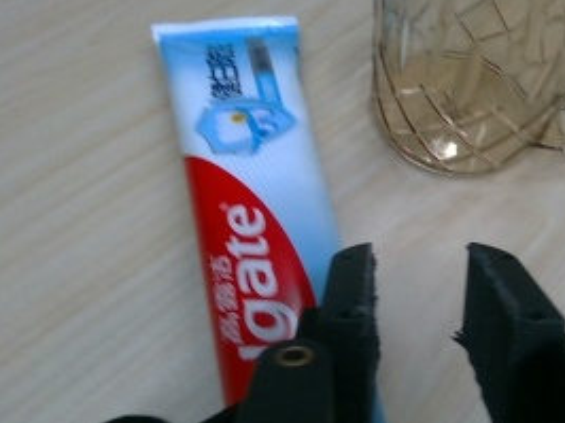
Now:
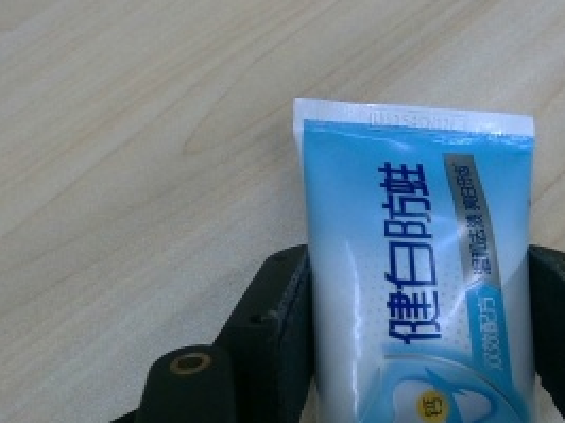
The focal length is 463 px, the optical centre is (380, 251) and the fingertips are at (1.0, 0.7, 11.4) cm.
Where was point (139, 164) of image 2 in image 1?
[60, 48]
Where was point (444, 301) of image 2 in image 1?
[244, 83]
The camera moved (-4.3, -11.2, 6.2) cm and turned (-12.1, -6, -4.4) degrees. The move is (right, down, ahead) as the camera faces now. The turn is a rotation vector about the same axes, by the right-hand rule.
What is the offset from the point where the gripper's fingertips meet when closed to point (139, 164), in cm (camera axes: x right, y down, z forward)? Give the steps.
Match in image 1: (60, 48)
Lens distortion: small
Without the rotation = (60, 48) rotated by (12.1, 6, 4.4) degrees = (113, -88)
Disparity in y = -88 − 164 = -252 px
Pixels from centre = -88 − 251 = -339 px
Depth = (focal length × move down − pixels from centre × move ahead) / disparity = (463 × (-11.2) − (-339) × 6.2) / (-252) = (-5185.6 − (-2101.8)) / (-252) = -3083.8 / (-252) = 12.2 cm
Right of the camera = (x − centre x) × depth / focal length = (139 − 380) × 12.2 / 463 = -6.4 cm
Down from the camera = (y − centre y) × depth / focal length = (164 − 251) × 12.2 / 463 = -2.3 cm
From the fingertips = (right, down, depth) − fingertips = (-6.4, -2.3, 12.2) − (1.0, 0.7, 11.4) = (-7.4, -3.0, 0.8) cm
Between the fingers? no
